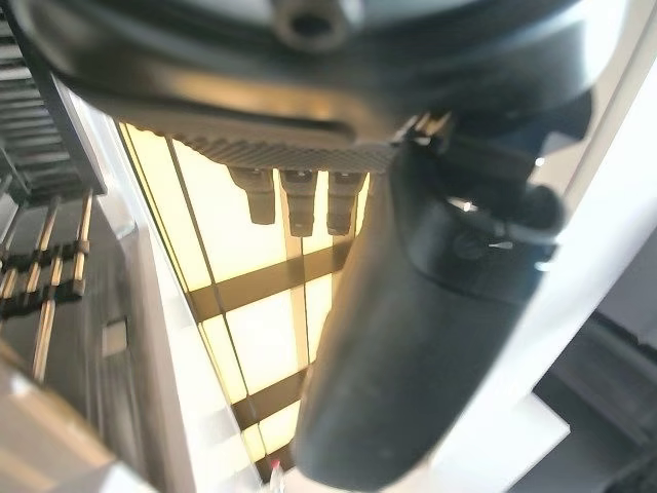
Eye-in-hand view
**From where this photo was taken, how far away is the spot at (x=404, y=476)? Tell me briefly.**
The depth at the spot at (x=404, y=476) is 85 millimeters.

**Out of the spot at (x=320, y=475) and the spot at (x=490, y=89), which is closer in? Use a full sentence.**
Of the spot at (x=320, y=475) and the spot at (x=490, y=89), the shallower in depth is the spot at (x=490, y=89).

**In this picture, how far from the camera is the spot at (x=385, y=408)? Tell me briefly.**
The spot at (x=385, y=408) sits 76 millimeters from the camera.

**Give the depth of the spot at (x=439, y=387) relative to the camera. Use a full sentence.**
From where the picture was taken, the spot at (x=439, y=387) is about 70 millimeters away.

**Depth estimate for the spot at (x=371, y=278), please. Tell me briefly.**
The spot at (x=371, y=278) sits 68 millimeters from the camera.

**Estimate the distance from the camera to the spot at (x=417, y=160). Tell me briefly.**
The spot at (x=417, y=160) is at a depth of 58 millimeters.

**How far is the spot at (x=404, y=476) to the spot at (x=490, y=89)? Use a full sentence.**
The estimated distance from the spot at (x=490, y=89) to the spot at (x=404, y=476) is 94 millimeters.

